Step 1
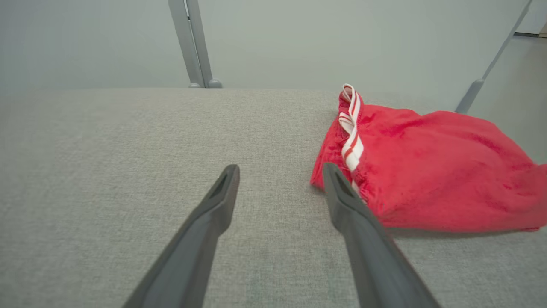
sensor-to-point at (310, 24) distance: 57.0 centimeters
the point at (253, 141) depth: 24.4 centimeters
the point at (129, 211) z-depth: 17.3 centimeters
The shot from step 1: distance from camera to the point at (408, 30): 58.5 centimeters
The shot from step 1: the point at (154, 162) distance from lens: 21.5 centimeters
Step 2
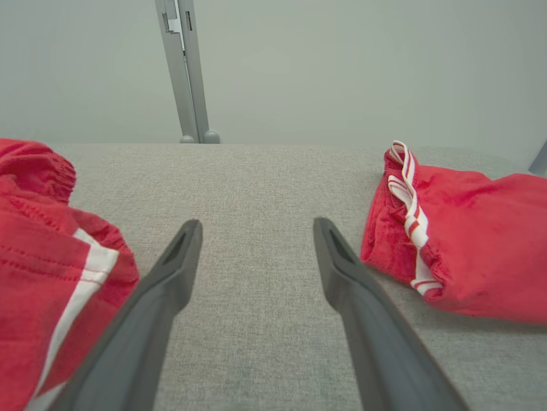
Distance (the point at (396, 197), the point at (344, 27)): 46.8 centimeters
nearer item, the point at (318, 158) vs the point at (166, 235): the point at (166, 235)
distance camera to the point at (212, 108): 67.0 centimeters
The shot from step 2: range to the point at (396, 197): 27.1 centimeters
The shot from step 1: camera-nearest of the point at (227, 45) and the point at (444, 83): the point at (227, 45)
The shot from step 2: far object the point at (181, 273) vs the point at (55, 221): the point at (55, 221)
